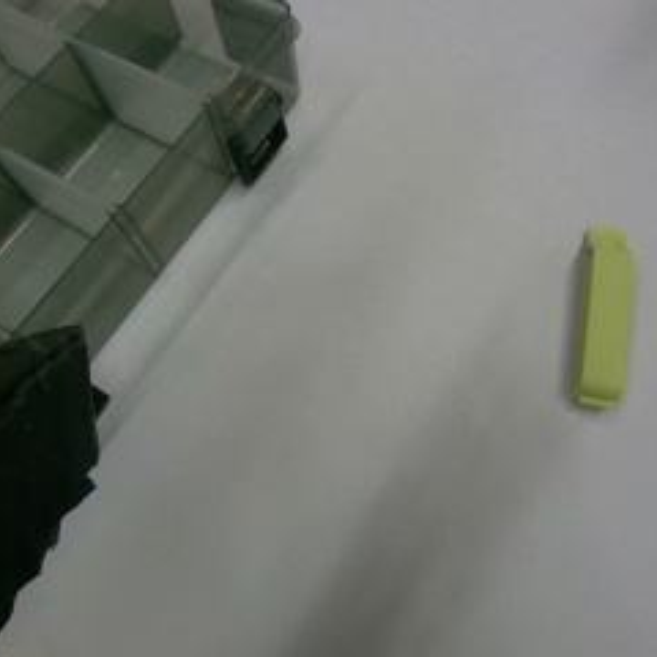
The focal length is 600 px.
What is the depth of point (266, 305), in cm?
21.0
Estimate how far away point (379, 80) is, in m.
0.245
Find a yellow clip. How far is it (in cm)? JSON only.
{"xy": [603, 354], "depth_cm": 18.6}
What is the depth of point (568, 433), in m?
0.188
